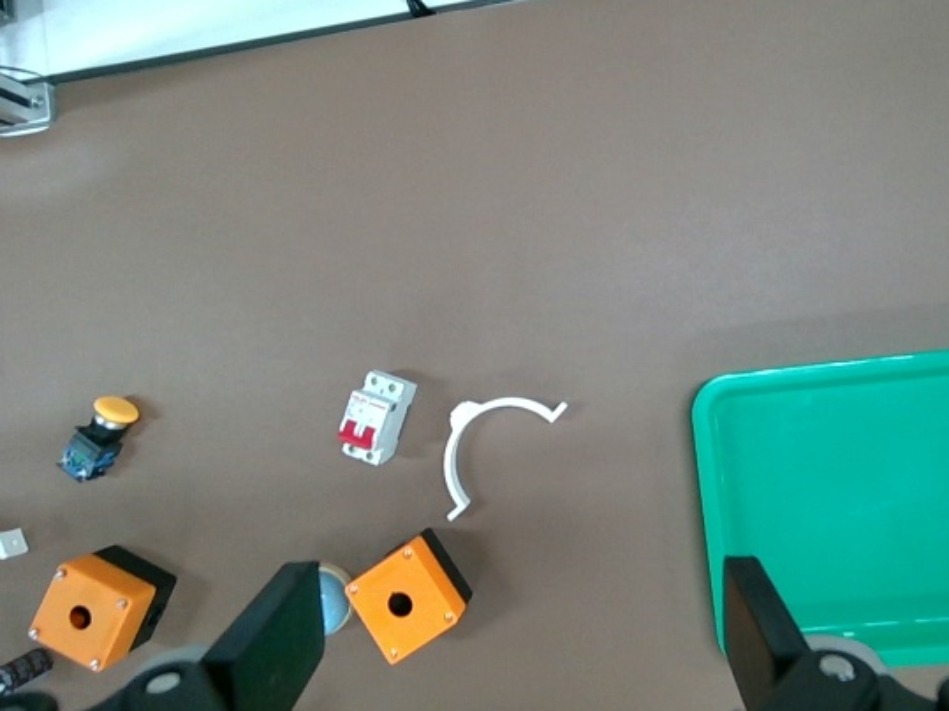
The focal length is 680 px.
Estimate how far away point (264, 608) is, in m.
0.127
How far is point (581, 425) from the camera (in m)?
0.637
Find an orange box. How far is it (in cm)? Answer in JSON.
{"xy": [409, 601], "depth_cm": 59.0}
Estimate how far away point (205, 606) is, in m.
0.665
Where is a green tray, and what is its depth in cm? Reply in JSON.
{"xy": [912, 495], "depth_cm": 60.5}
